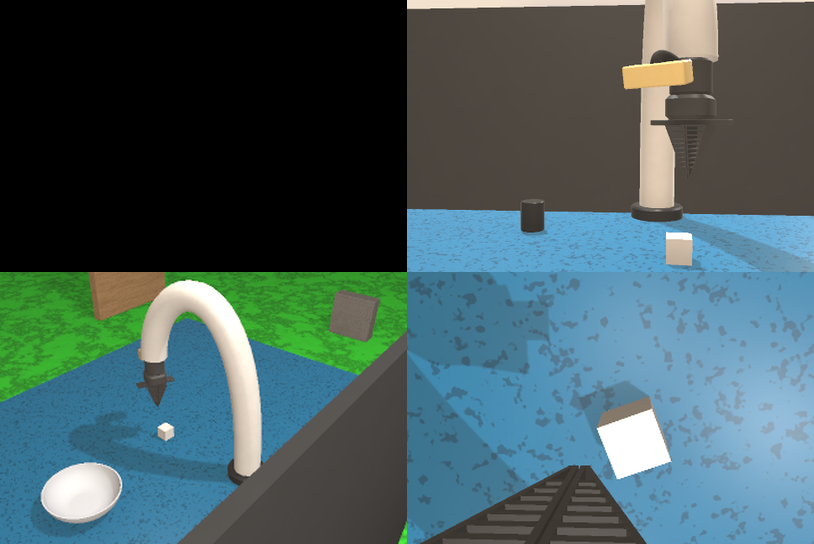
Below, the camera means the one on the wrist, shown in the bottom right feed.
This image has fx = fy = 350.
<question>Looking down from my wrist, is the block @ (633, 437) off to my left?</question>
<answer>no</answer>
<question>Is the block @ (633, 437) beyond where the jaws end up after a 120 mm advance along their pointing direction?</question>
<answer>no</answer>
